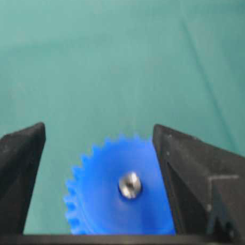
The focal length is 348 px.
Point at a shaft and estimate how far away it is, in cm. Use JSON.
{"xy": [130, 184], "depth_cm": 18.7}
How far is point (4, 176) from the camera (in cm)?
10.5
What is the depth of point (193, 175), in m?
0.113
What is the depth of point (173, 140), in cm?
13.2
